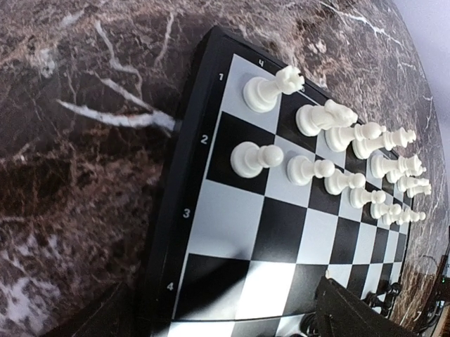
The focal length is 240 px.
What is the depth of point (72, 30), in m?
0.090
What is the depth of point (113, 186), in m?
0.099
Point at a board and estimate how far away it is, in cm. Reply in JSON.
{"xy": [241, 249], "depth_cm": 10.8}
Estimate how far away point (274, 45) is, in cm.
14.8
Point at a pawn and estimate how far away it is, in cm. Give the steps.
Location: (250, 158)
Edge pixels: (233, 167), (275, 146)
Size in pixels = sqrt((275 - 233)**2 + (167 - 146)**2) = 47 px
Actual size ~ 2.1 cm
Depth = focal length * actual size / size in pixels = 240 * 2.1 / 47 = 10.7 cm
